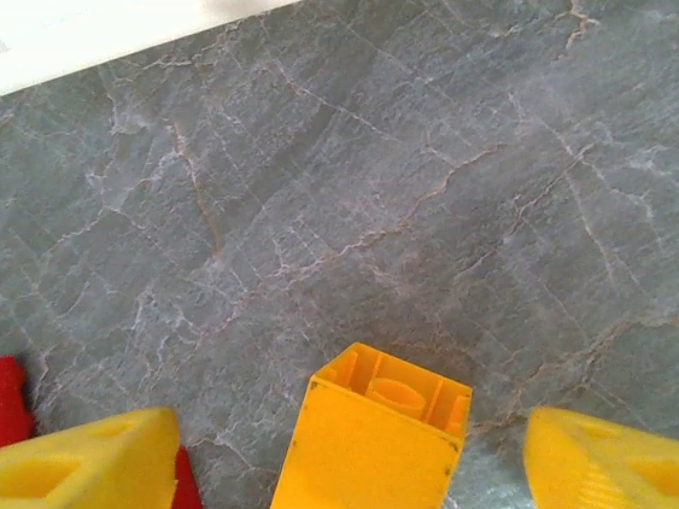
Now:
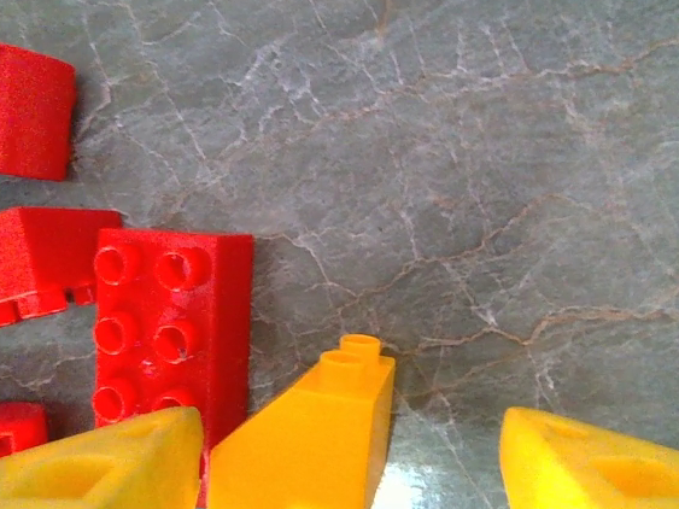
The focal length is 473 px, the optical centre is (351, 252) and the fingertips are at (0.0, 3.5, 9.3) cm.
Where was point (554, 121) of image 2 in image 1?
[367, 284]
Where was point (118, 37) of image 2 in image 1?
[39, 318]
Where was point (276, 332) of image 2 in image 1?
out of view
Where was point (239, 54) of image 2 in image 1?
[126, 305]
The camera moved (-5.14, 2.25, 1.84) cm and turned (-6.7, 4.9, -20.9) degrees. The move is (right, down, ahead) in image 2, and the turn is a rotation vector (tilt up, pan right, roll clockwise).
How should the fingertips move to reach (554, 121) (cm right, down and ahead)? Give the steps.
Same point in image 1: (367, 284)
Lens distortion: small
Without the rotation = (367, 284) rotated by (6.7, -4.9, 20.9) degrees = (325, 226)
Parallax in x = 325 - 554 = -229 px
Pixels from centre = 325 - 351 = -26 px
Depth = (focal length * move right - pixels from centre * move ahead) / parallax = (473 * (-5.14) - (-26) * 1.84) / (-229) = (-2431.22 - (-47.84)) / (-229) = -2383.38 / (-229) = 10.4 cm
Right of the camera = (x - centre x) * depth / focal length = (554 - 351) * 10.4 / 473 = 4.5 cm
Down from the camera = (y - centre y) * depth / focal length = (121 - 252) * 10.4 / 473 = -2.9 cm
Offset = (right, down, depth) - fingertips = (4.5, -2.9, 10.4) - (0.0, 3.5, 9.3) = (4.5, -6.4, 1.1) cm
Between the fingers? no
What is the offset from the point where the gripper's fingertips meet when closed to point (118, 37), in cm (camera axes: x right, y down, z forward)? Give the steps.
Same point in image 1: (39, 318)
Lens distortion: small
Without the rotation = (39, 318) rotated by (6.7, -4.9, 20.9) degrees = (-17, 135)
Parallax in x = -17 - 118 = -135 px
Pixels from centre = -17 - 351 = -368 px
Depth = (focal length * move right - pixels from centre * move ahead) / parallax = (473 * (-5.14) - (-368) * 1.84) / (-135) = (-2431.22 - (-677.12)) / (-135) = -1754.1 / (-135) = 13.0 cm
Right of the camera = (x - centre x) * depth / focal length = (118 - 351) * 13.0 / 473 = -6.4 cm
Down from the camera = (y - centre y) * depth / focal length = (37 - 252) * 13.0 / 473 = -5.9 cm
Offset = (right, down, depth) - fingertips = (-6.4, -5.9, 13.0) - (0.0, 3.5, 9.3) = (-6.4, -9.4, 3.7) cm
Between the fingers? no
